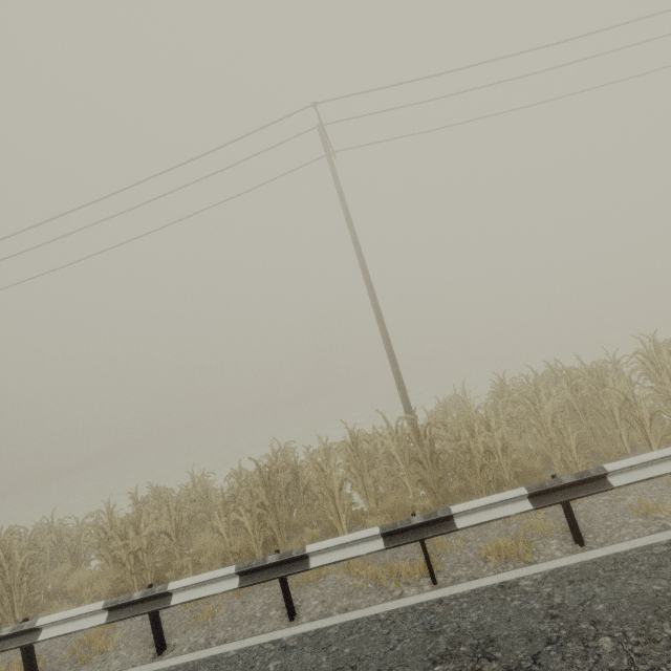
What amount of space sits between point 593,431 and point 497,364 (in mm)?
28113

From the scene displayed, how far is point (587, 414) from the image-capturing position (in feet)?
23.6

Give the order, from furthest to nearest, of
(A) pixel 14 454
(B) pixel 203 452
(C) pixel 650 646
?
(A) pixel 14 454 → (B) pixel 203 452 → (C) pixel 650 646

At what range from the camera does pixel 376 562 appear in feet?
18.0

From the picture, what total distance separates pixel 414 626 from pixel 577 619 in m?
1.62

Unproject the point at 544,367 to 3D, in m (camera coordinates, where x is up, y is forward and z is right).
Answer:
(-2.08, 21.88, 13.64)

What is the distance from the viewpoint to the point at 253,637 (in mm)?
4383

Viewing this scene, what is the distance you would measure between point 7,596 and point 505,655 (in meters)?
9.45

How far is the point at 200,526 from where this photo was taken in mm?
8883

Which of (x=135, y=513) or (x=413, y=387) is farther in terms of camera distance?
(x=413, y=387)

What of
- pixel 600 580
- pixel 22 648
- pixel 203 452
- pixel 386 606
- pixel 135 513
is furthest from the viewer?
pixel 203 452

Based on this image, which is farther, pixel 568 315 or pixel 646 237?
pixel 646 237

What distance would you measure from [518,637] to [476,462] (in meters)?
3.33

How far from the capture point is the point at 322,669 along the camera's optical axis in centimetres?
354

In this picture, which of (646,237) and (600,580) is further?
(646,237)

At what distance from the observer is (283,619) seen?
477 centimetres

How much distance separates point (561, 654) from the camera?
115 inches

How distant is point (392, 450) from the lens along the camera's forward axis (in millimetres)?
7711
